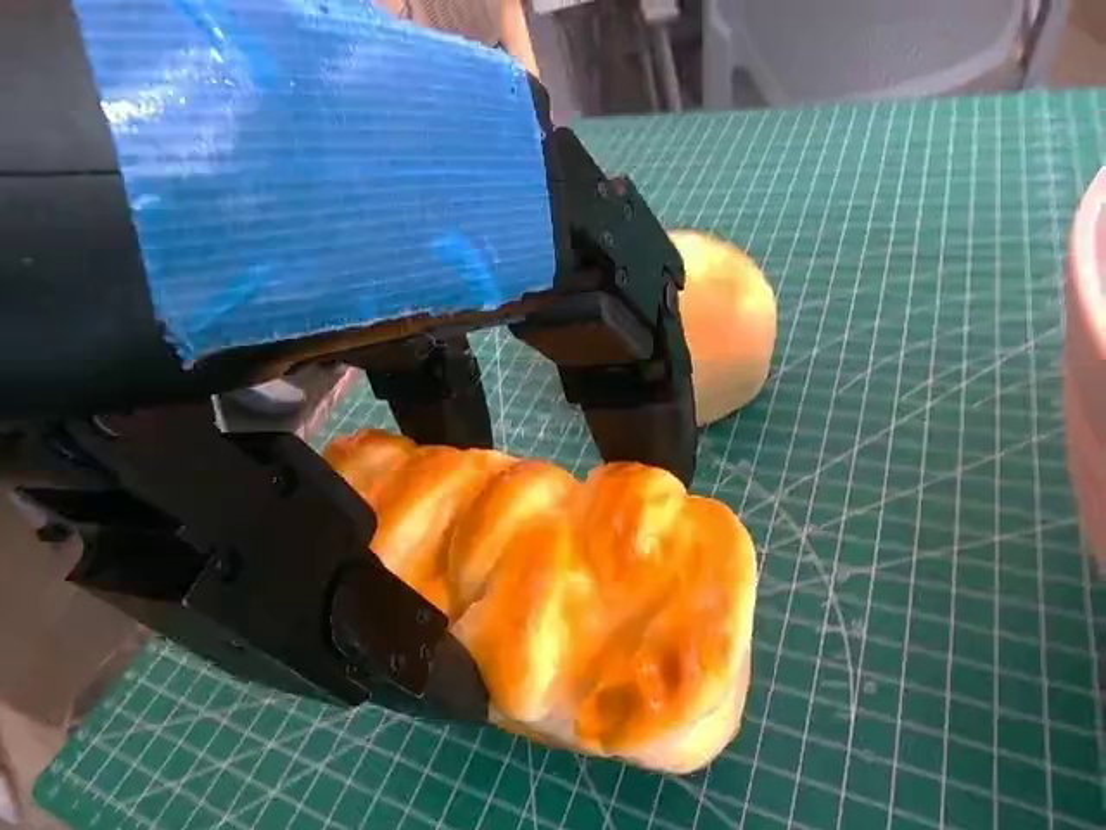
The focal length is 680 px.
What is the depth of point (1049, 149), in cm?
30.1
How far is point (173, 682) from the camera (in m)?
0.210
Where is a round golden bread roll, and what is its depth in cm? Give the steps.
Pixel: (728, 298)
Edge pixels: (718, 239), (742, 405)
Size in pixels = sqrt((742 - 718)^2 + (405 - 239)^2) = 168 px
Actual size: about 5.7 cm
Distance from the camera = focal length * actual size / size in pixels = 680 * 5.7 / 168 = 23.1 cm
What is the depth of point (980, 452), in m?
0.202
